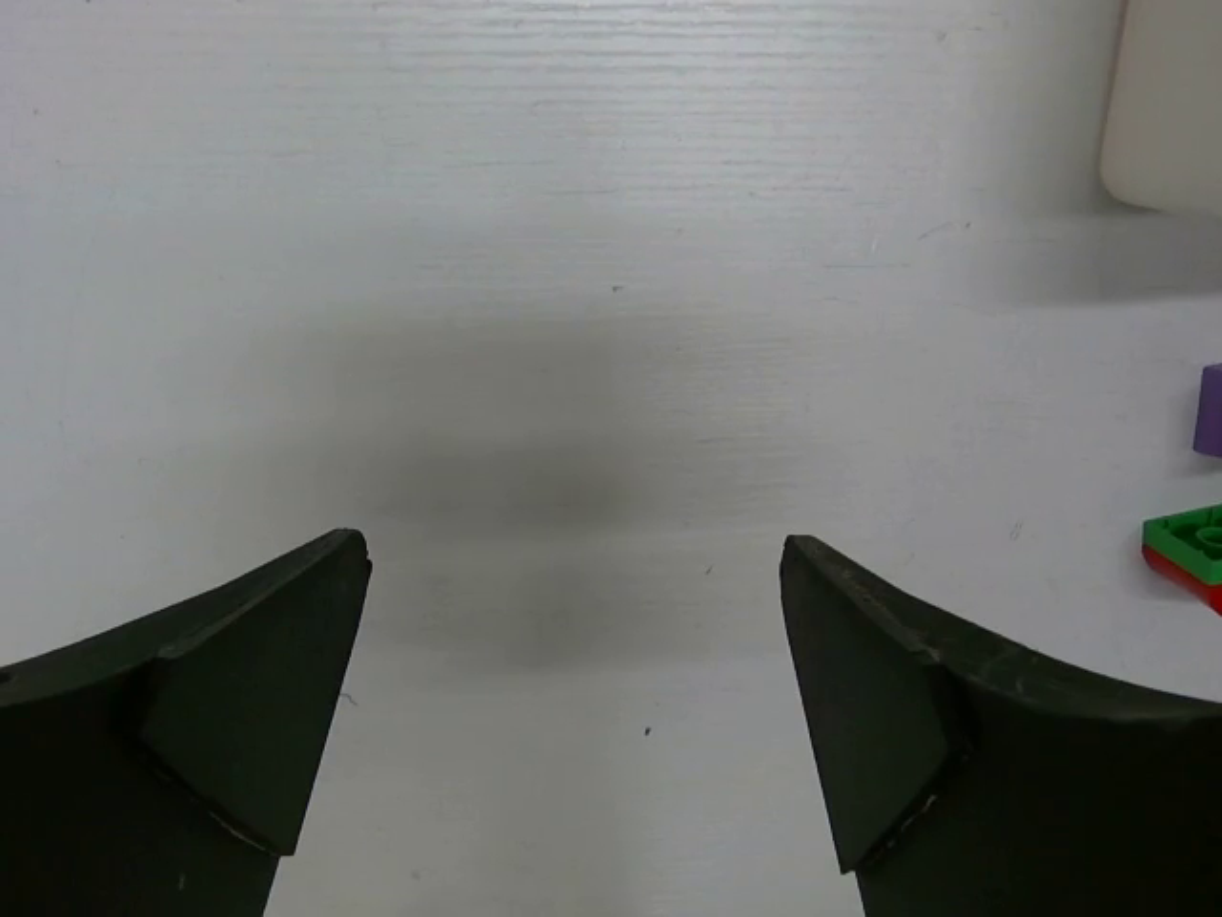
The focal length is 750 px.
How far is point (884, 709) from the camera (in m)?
0.095
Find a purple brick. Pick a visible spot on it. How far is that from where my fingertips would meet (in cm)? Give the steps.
Where the fingertips would meet: at (569, 550), depth ≈ 14.9 cm
Purple brick: at (1207, 444), depth ≈ 26.3 cm
Ahead = object depth − fingertip depth = 26.3 − 14.9 = 11.4 cm
Right of the fingertips ≈ 22.2 cm
Down from the fingertips ≈ -2.4 cm
Total distance = √(ahead² + right² + down²) = √(11.4² + 22.2² + (-2.4)²) = 25.1 cm
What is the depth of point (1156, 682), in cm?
30.8
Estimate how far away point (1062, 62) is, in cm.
21.8
